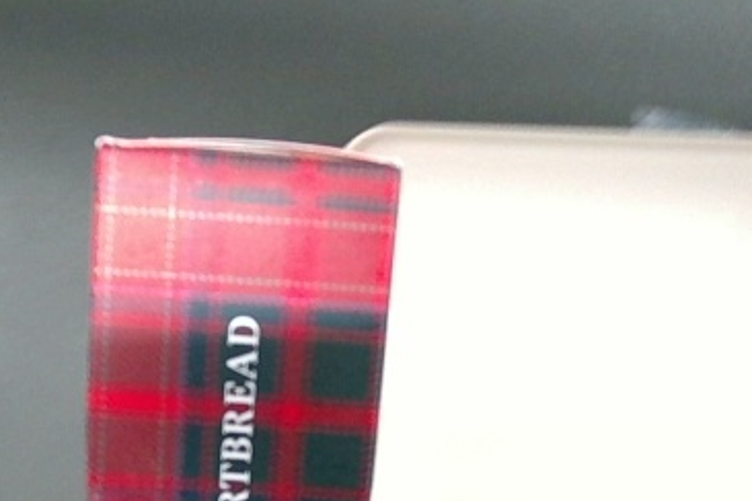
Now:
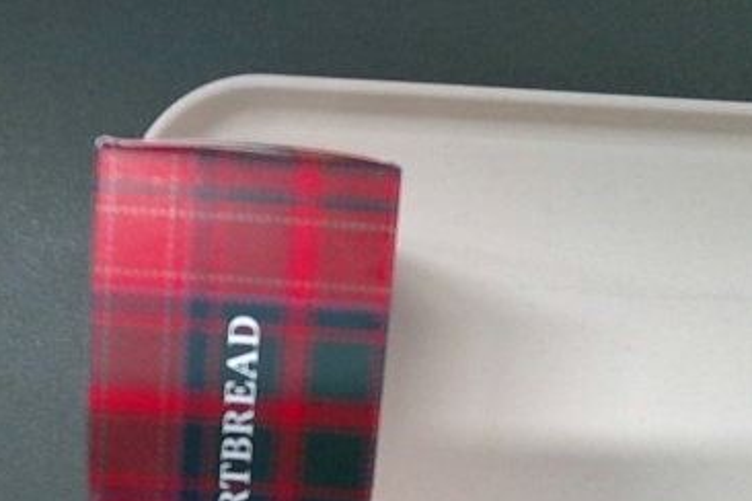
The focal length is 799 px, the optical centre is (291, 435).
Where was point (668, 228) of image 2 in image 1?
[576, 186]
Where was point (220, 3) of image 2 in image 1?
[364, 81]
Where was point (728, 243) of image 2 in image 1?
[604, 192]
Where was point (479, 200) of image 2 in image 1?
[488, 175]
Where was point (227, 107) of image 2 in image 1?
[372, 135]
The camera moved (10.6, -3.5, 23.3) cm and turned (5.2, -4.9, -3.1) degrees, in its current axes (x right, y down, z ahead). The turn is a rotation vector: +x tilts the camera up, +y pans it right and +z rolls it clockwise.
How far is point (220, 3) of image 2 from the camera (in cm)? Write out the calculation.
Match in image 1: (364, 81)
Lens distortion: small
Without the rotation = (364, 81) rotated by (-5.2, 4.9, 3.1) degrees = (447, 167)
Disparity in x = 447 - 220 = 227 px
Pixels from centre = 447 - 291 = 156 px
Depth = (focal length * move right - pixels from centre * move ahead) / disparity = (799 * 10.6 - 156 * 23.3) / 227 = (8469.4 - 3634.8) / 227 = 4834.6 / 227 = 21.3 cm
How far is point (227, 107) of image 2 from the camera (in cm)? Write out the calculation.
Match in image 1: (372, 135)
Lens distortion: small
Without the rotation = (372, 135) rotated by (-5.2, 4.9, 3.1) degrees = (452, 218)
Disparity in x = 452 - 227 = 225 px
Pixels from centre = 452 - 291 = 161 px
Depth = (focal length * move right - pixels from centre * move ahead) / disparity = (799 * 10.6 - 161 * 23.3) / 225 = (8469.4 - 3751.3) / 225 = 4718.1 / 225 = 21.0 cm
